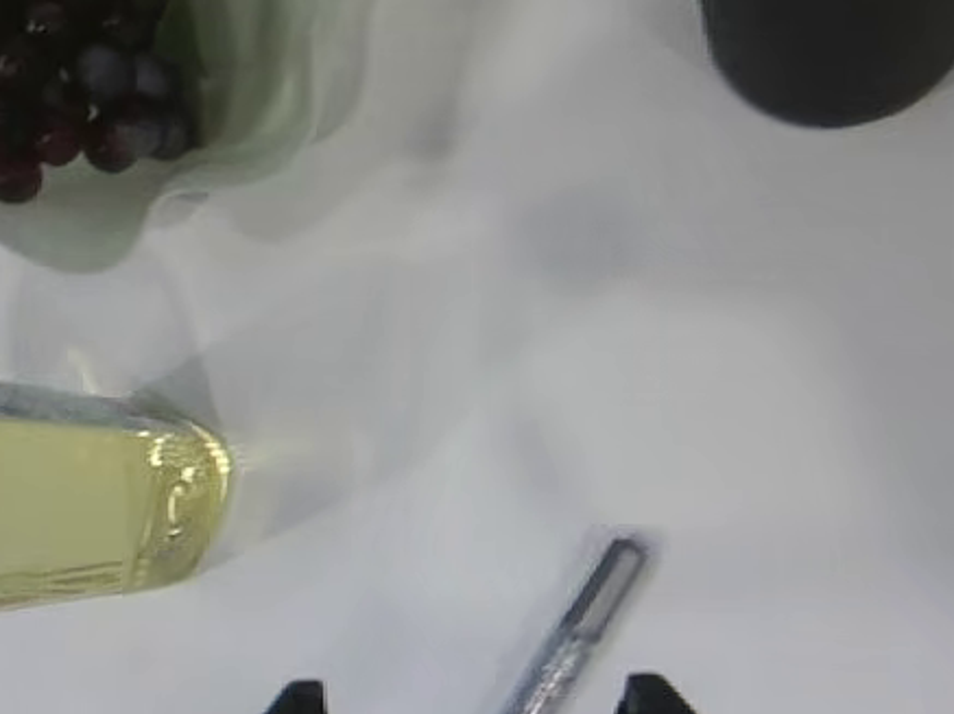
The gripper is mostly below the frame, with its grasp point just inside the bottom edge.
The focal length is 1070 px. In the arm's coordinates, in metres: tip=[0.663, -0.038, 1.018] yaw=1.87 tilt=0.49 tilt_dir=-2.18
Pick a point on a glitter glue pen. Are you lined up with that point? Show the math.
Glitter glue pen: pixel (538, 708)
Going straight down, the gripper lands at: (675, 532)
Error right in the image ≈ -0.041 m
Error up in the image ≈ -0.056 m
Image right, in the arm's axes = (cos(yaw), sin(yaw)) = (cos(1.87), sin(1.87)) = (-0.295, 0.956)
Image up, in the arm's axes = (-sin(yaw), cos(yaw)) = (-0.956, -0.295)
Move = error right × image right + error up × image up = -0.041 × (-0.295, 0.956) + (-0.056) × (-0.956, -0.295) = (0.066, -0.023) m
New position = tip + move = (0.663, -0.038) + (0.066, -0.023) = (0.729, -0.061) m
Length of the move = √(0.066² + (-0.023)²) = 0.070 m
Lined up (within 0.02 m)? 0.070 ≥ 0.02, so no
